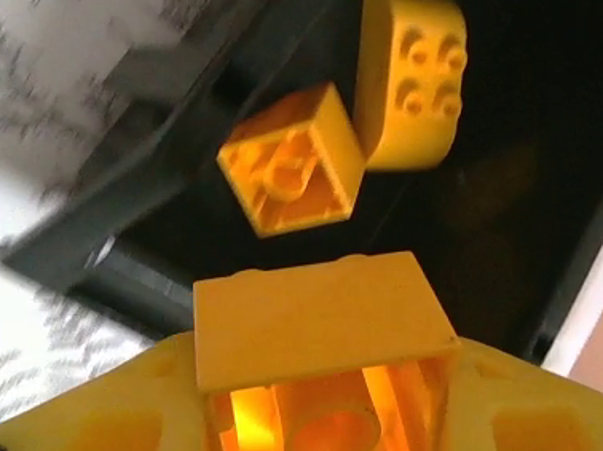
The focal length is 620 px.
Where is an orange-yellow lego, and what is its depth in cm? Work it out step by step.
Location: (412, 56)
Endpoints: (358, 75), (460, 84)
Size in the image = sqrt((460 - 358)^2 + (84 - 75)^2) = 102 px
Real size ≈ 3.5 cm
Distance from the camera = focal length * real size / size in the image = 620 * 3.5 / 102 = 21.3 cm
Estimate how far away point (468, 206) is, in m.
0.207
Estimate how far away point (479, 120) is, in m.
0.226
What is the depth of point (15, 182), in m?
0.167
